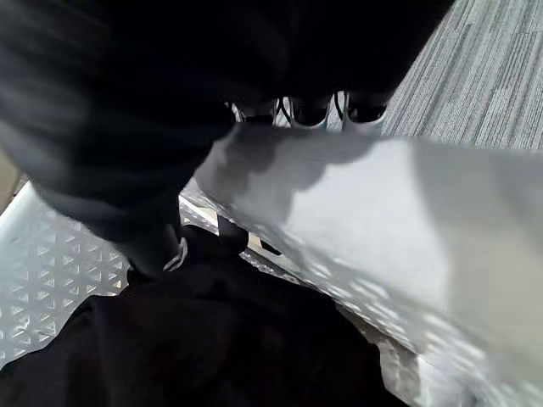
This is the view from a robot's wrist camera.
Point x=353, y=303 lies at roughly 4 in from the camera.
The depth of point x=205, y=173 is 4 in.
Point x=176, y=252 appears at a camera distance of 4 in.
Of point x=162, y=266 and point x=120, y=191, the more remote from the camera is point x=162, y=266.
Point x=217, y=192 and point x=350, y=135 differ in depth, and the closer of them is point x=350, y=135.
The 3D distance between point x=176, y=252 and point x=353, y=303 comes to 3 in.
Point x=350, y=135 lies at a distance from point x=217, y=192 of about 2 in.
